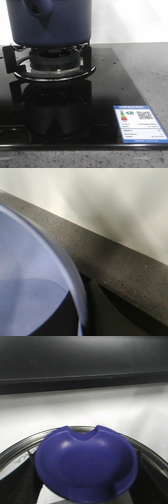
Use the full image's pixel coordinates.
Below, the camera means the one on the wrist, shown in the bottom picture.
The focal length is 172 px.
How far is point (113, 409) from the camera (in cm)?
38.4
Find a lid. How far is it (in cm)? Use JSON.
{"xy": [85, 465], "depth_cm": 11.2}
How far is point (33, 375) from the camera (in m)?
0.24
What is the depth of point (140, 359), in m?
0.30
